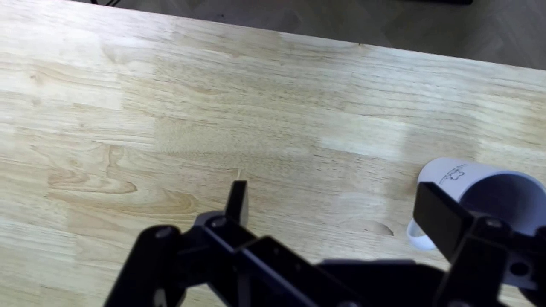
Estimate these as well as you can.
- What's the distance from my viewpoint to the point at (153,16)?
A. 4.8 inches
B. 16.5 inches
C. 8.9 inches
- B
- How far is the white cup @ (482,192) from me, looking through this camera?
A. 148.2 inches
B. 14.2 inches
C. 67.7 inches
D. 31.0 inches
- B
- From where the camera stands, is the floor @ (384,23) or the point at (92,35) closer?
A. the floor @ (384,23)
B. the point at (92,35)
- B
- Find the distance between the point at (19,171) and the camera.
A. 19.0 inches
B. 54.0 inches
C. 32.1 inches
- A
